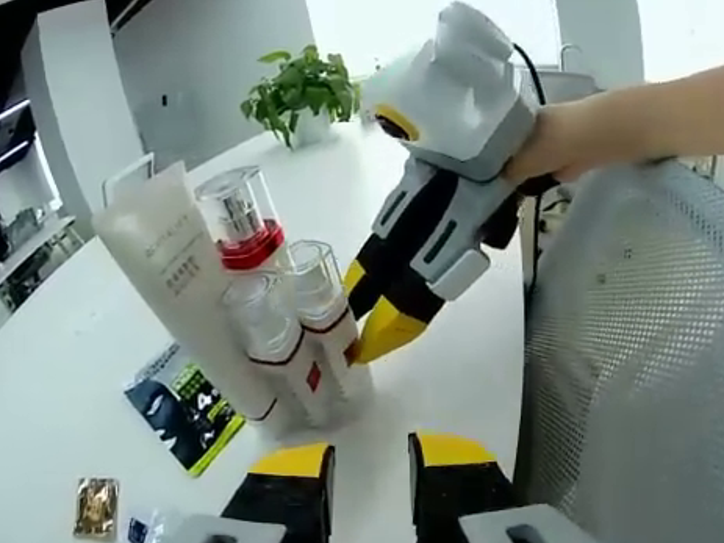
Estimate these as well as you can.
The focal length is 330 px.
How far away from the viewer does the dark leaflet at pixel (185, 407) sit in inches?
9.4

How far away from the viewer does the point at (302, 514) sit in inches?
2.4

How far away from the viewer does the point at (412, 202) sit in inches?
7.9

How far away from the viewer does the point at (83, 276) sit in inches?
22.4

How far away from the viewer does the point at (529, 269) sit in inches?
12.7

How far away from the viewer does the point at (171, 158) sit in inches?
116.3

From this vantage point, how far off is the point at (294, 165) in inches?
32.1

